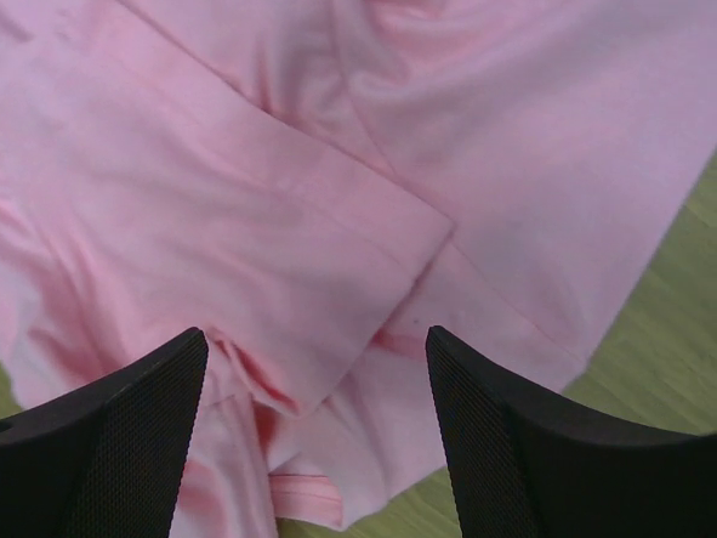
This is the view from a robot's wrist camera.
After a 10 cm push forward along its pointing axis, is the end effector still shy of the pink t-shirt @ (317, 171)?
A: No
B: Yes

A: No

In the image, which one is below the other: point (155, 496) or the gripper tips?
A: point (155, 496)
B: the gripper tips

A: point (155, 496)

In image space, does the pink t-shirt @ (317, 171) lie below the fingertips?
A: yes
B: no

B: no

